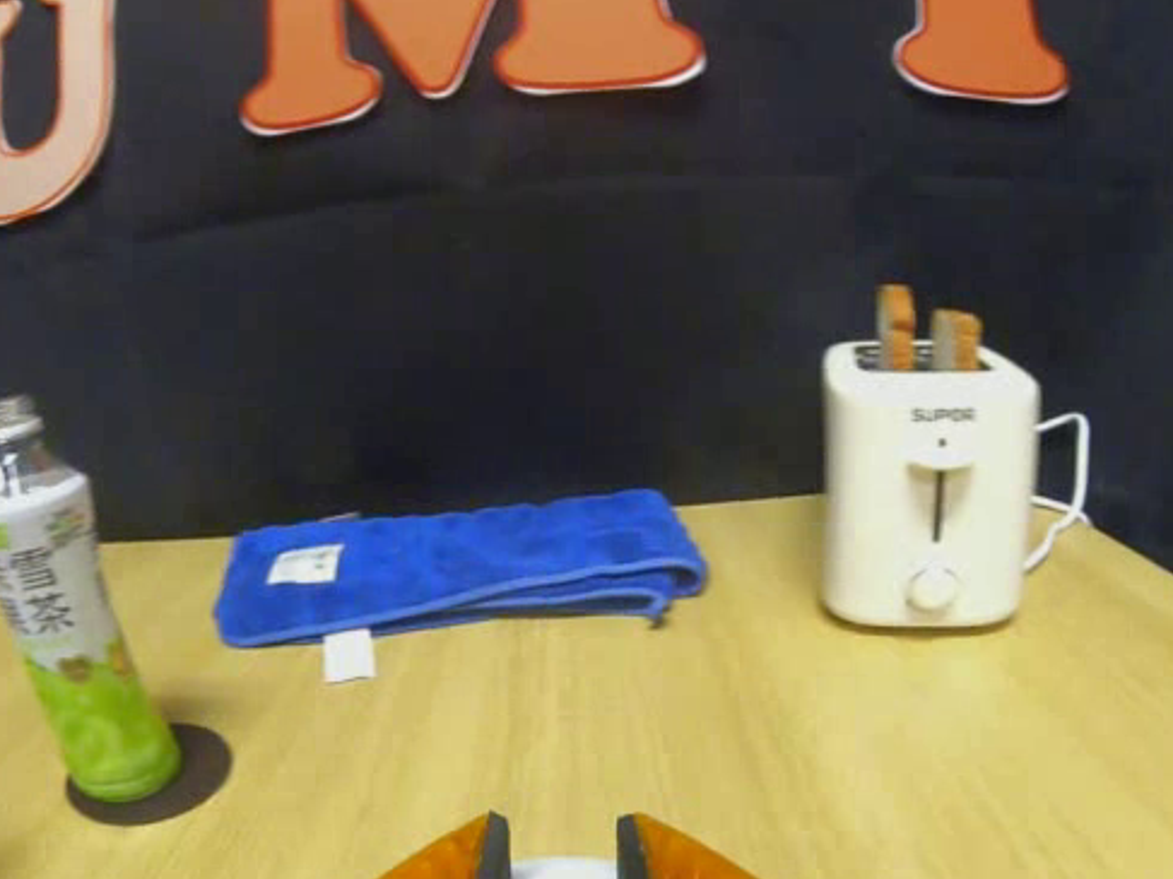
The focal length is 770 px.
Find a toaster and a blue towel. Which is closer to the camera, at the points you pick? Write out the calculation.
Toaster: at (938, 425), depth ~ 41.2 cm
Blue towel: at (596, 552), depth ~ 58.2 cm
Compare the depths: 41.2 < 58.2
Answer: toaster
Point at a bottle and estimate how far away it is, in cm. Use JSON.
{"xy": [27, 509], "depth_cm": 27.9}
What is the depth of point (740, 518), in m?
0.71
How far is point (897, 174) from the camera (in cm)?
59.1
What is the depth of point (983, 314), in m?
0.64
